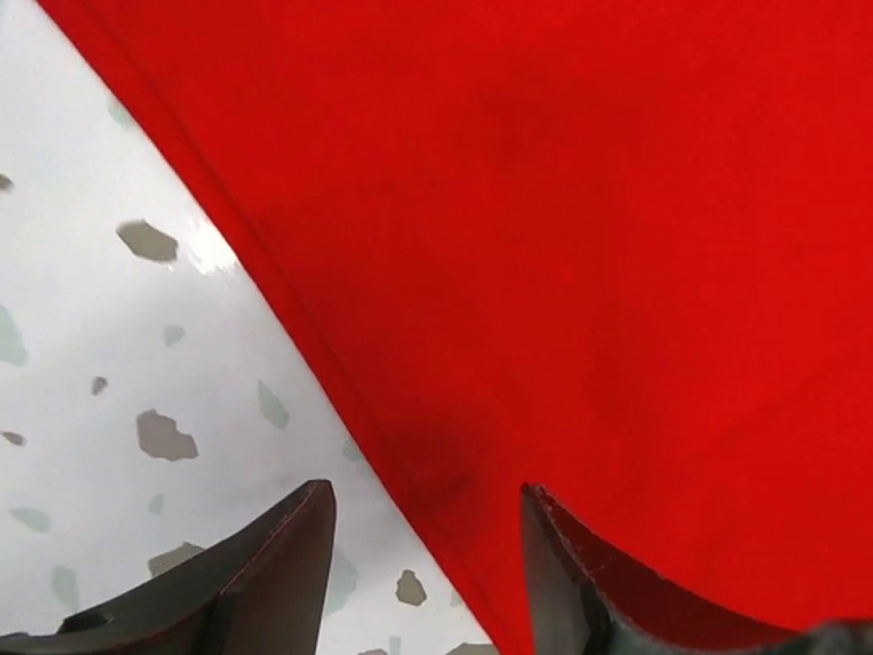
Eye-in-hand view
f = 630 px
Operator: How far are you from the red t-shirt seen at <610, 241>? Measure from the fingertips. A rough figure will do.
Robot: 8 cm
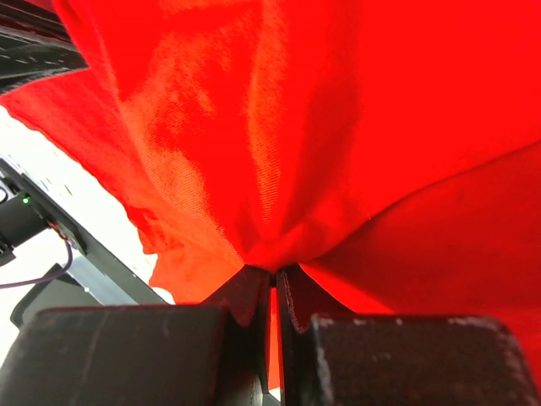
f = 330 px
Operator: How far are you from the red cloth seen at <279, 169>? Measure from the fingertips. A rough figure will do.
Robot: 6 cm
